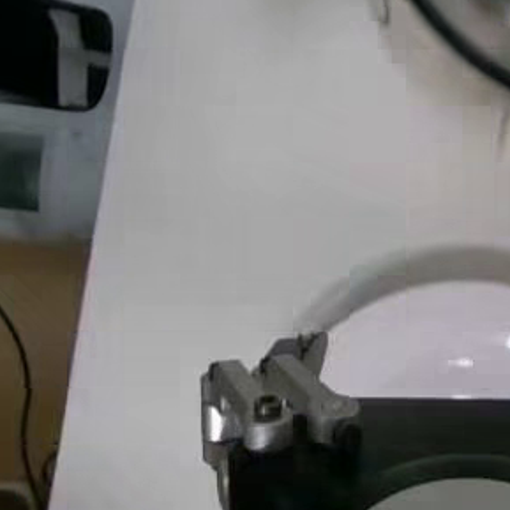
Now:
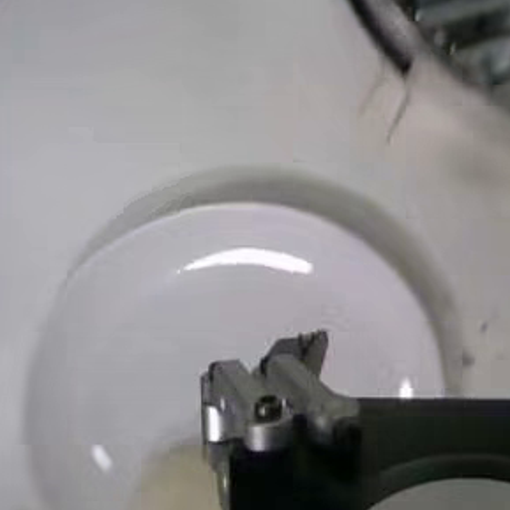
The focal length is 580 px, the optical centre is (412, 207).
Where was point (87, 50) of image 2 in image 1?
[198, 207]
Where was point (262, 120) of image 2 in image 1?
[378, 211]
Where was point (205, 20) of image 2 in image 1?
[294, 138]
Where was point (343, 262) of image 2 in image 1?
[508, 316]
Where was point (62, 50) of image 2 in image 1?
[177, 216]
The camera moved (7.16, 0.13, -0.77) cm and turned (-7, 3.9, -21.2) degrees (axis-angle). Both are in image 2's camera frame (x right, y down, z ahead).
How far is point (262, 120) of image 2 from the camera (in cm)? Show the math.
Same point in image 1: (378, 211)
Lens distortion: small
Without the rotation = (378, 211) rotated by (7, -3.9, 21.2) degrees = (353, 121)
Parallax in x = 353 − 262 = 91 px
Pixels from centre = 353 − 412 = -59 px
Depth = (focal length × move right − pixels from centre × move ahead) / parallax = (580 × 7.16 − (-59) × (-0.77)) / 91 = (4152.8 − 45.43) / 91 = 4107.37 / 91 = 45.1 cm
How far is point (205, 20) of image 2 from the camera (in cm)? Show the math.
Same point in image 1: (294, 138)
Lens distortion: small
Without the rotation = (294, 138) rotated by (7, -3.9, 21.2) degrees = (297, 17)
Parallax in x = 297 − 205 = 92 px
Pixels from centre = 297 − 412 = -115 px
Depth = (focal length × move right − pixels from centre × move ahead) / parallax = (580 × 7.16 − (-115) × (-0.77)) / 92 = (4152.8 − 88.55) / 92 = 4064.25 / 92 = 44.2 cm
